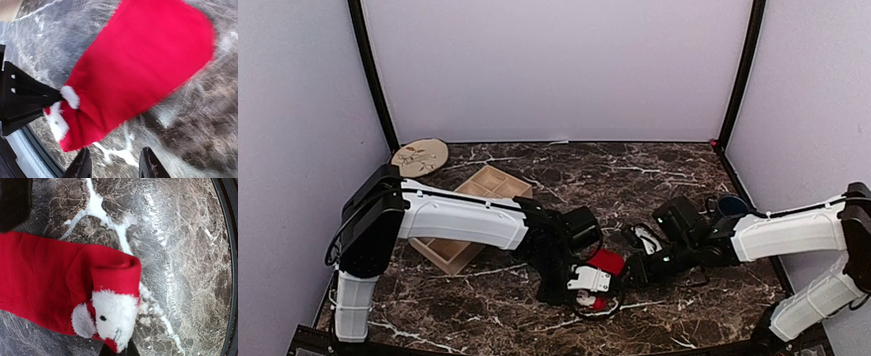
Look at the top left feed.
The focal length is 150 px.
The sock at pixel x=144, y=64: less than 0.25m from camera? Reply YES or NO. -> YES
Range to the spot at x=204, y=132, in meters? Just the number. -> 0.094
